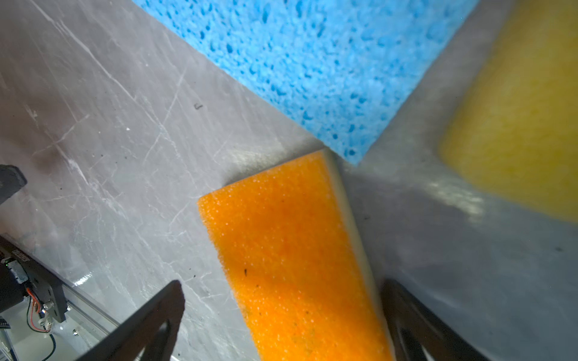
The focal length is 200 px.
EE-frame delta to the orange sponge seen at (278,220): left: 0.1 cm, up: 3.1 cm and forward: 1.0 cm
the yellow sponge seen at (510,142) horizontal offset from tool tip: right: 5.8 cm
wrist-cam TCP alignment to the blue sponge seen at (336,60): right: 1.9 cm and up: 8.9 cm
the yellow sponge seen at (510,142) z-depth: 5.1 cm
